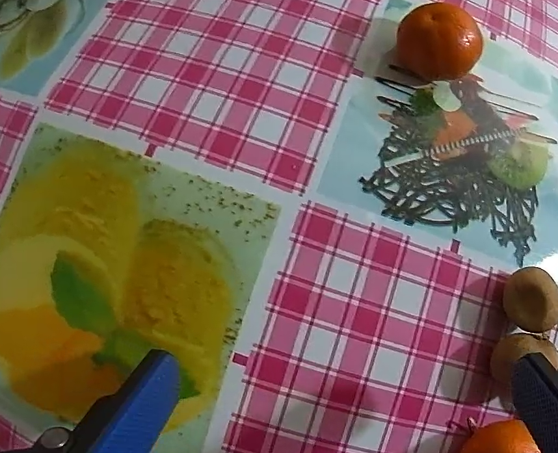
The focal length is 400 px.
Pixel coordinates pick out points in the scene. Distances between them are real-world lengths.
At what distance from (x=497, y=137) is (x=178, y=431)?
0.586ft

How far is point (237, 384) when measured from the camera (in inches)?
5.16

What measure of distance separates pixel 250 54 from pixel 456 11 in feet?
0.295

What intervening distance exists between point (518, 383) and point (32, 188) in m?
0.188

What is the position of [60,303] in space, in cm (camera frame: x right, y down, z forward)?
(-8.4, 2.8, 13.4)

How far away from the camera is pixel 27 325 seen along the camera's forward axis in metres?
0.131

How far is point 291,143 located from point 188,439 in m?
0.116

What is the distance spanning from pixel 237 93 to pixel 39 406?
0.148 m

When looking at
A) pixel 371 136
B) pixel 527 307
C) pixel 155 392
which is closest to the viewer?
pixel 155 392

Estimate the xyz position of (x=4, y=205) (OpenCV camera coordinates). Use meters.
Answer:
(-0.118, -0.009, 0.141)

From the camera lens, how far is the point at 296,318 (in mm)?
138

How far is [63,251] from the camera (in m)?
0.139

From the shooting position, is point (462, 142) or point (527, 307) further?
point (462, 142)

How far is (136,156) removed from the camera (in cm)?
14.8

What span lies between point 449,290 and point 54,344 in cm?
15.3

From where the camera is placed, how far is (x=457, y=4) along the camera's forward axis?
0.574 ft

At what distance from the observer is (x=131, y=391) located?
3.54 inches

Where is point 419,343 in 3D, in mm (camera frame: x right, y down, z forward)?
(51, 44, 137)

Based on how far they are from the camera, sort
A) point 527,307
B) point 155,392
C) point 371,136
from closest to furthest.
point 155,392
point 527,307
point 371,136

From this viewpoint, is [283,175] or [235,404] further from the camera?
[283,175]

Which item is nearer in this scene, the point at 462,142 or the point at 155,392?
the point at 155,392

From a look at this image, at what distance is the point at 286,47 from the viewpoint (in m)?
0.163

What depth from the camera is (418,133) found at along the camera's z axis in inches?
6.16
